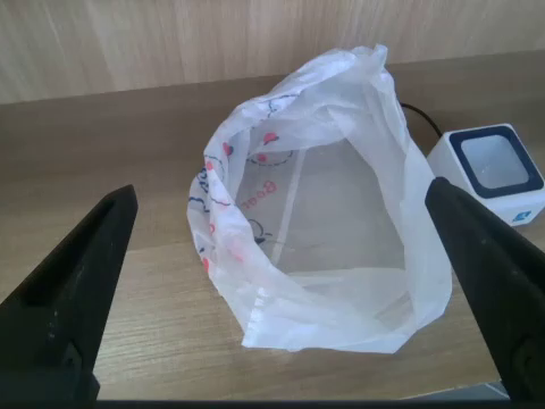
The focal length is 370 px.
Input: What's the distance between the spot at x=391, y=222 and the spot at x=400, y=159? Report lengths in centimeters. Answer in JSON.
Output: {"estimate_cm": 8.7}
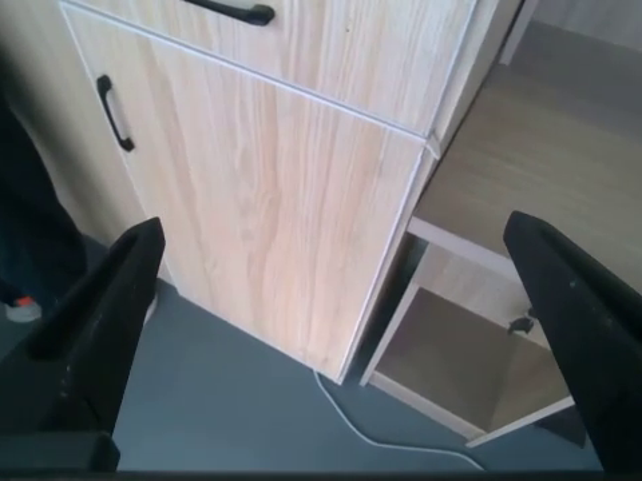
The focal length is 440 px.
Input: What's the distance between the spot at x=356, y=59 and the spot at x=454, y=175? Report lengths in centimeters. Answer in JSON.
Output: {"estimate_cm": 21.2}
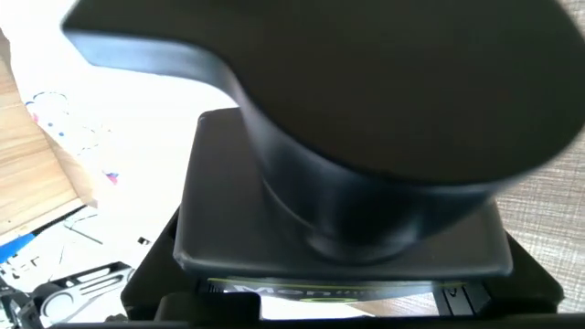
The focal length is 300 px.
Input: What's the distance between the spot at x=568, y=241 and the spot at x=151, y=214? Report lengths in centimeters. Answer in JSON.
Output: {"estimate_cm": 37.7}
